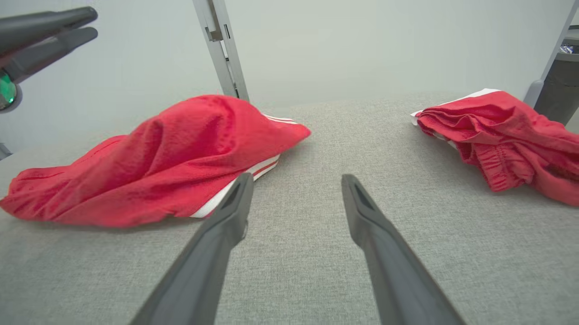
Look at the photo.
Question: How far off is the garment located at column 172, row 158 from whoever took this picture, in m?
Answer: Approximately 0.21 metres.

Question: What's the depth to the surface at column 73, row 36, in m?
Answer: Approximately 0.17 metres.

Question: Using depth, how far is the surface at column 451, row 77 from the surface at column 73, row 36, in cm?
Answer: Approximately 88 centimetres.

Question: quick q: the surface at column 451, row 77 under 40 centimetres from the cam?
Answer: No.

